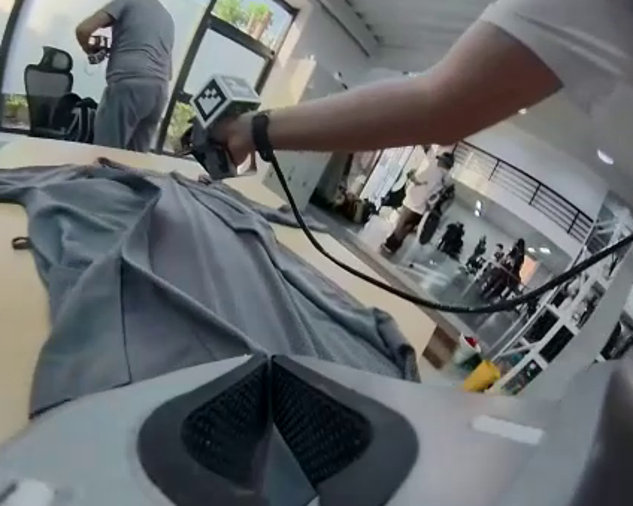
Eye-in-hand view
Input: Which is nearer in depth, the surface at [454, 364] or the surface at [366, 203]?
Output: the surface at [454, 364]
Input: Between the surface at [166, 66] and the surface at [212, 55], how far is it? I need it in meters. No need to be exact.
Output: around 1.2 meters
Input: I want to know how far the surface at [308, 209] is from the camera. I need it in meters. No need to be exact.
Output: around 3.3 meters
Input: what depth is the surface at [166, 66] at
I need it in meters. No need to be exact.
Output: around 0.9 meters
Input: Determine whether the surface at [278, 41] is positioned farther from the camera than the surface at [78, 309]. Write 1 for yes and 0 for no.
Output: 1
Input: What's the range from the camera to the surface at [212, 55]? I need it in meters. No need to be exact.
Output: around 1.6 meters
